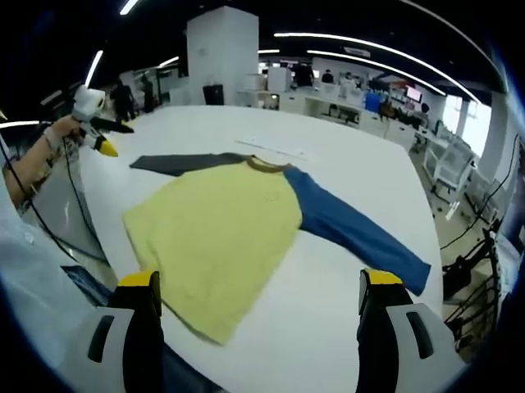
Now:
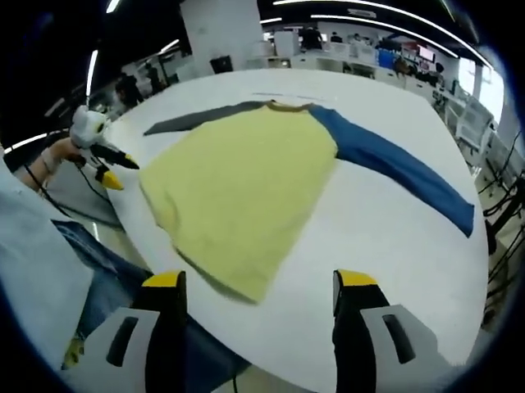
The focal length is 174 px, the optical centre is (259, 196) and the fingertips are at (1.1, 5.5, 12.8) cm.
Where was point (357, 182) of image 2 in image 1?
[314, 254]
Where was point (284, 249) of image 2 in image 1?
[246, 306]
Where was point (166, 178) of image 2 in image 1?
[150, 226]
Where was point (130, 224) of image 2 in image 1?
[116, 262]
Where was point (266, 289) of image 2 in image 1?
[229, 335]
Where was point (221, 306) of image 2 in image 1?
[193, 343]
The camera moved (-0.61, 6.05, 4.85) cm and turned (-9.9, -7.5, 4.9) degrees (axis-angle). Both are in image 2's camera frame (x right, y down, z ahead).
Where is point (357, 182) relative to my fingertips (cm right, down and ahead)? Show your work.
Same point in image 1: (314, 254)
Lens distortion: too large to triangulate
Estimated depth ≈ 21.5 cm
Right of the camera ≈ 13.7 cm
Down from the camera ≈ -2.0 cm
Offset = (right, down, depth) − fingertips = (13.7, -2.0, 21.5) − (1.1, 5.5, 12.8) = (12.6, -7.5, 8.7) cm
Between the fingers? no
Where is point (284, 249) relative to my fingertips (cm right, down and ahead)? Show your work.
Same point in image 1: (246, 306)
Lens distortion: too large to triangulate
Estimated depth ≈ 16.6 cm
Right of the camera ≈ 2.5 cm
Down from the camera ≈ 5.2 cm
Offset = (right, down, depth) − fingertips = (2.5, 5.2, 16.6) − (1.1, 5.5, 12.8) = (1.4, -0.3, 3.8) cm
Between the fingers? no
